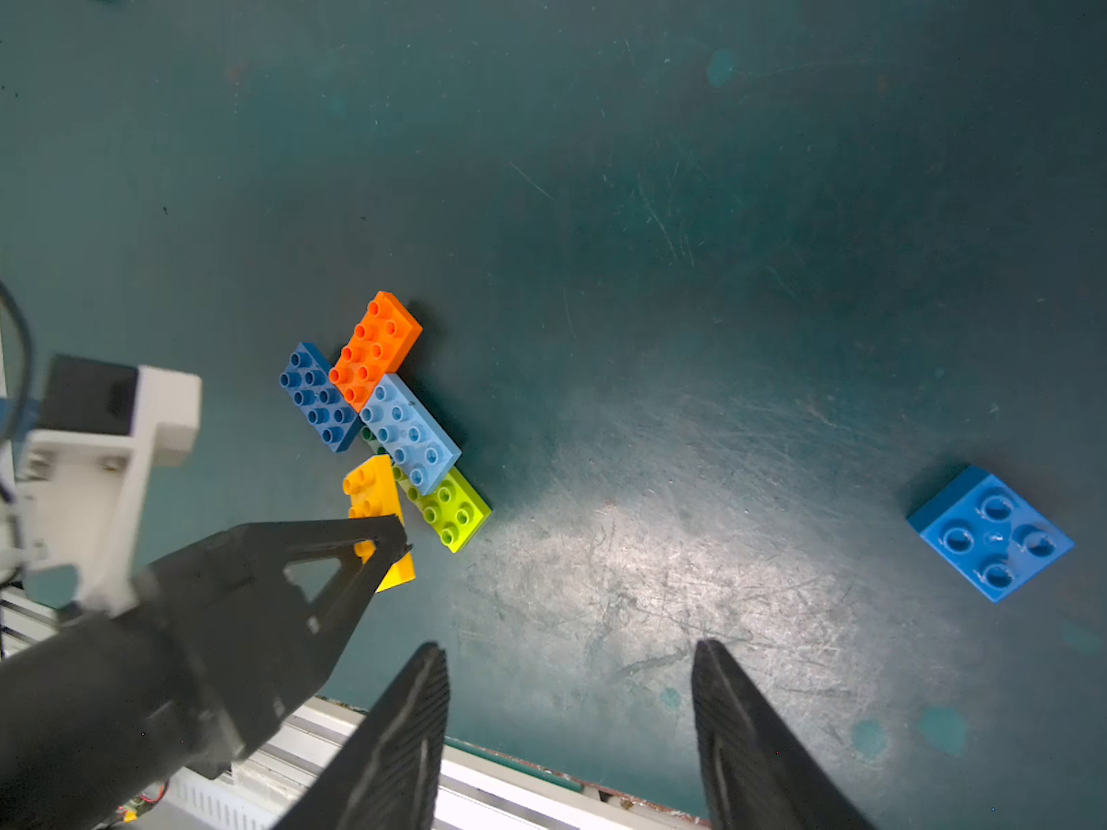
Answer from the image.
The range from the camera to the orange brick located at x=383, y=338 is 10.9 inches.
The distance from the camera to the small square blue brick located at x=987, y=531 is 6.7 inches.
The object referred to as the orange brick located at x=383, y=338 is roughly 2.6 inches long.
